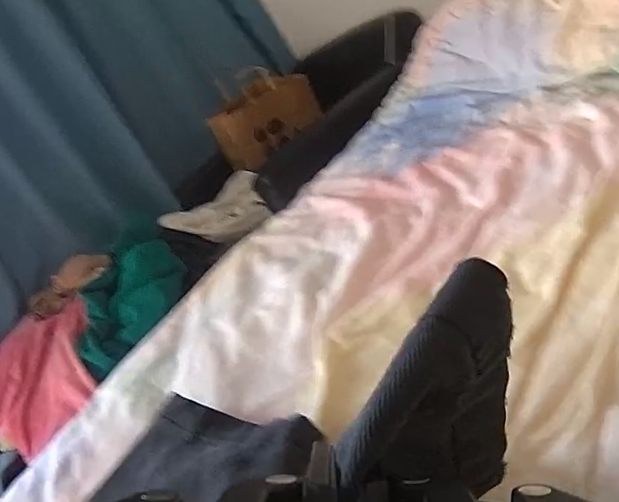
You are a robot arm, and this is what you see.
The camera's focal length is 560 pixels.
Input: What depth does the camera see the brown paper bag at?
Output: Approx. 169.6 centimetres
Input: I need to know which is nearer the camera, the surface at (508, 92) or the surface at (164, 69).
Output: The surface at (508, 92)
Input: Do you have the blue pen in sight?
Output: No
